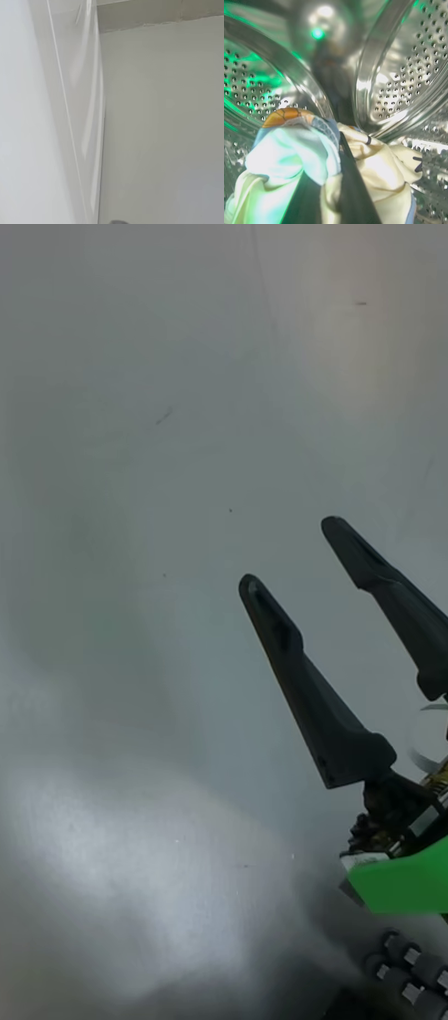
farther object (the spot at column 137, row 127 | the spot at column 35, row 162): The spot at column 137, row 127
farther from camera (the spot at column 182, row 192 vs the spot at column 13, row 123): The spot at column 182, row 192
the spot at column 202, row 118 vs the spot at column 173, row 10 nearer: The spot at column 202, row 118
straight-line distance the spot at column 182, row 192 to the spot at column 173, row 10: 22.3 in
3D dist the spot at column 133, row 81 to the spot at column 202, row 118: 7.0 in
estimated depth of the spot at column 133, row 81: 31.9 in
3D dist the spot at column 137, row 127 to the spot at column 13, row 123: 17.7 in
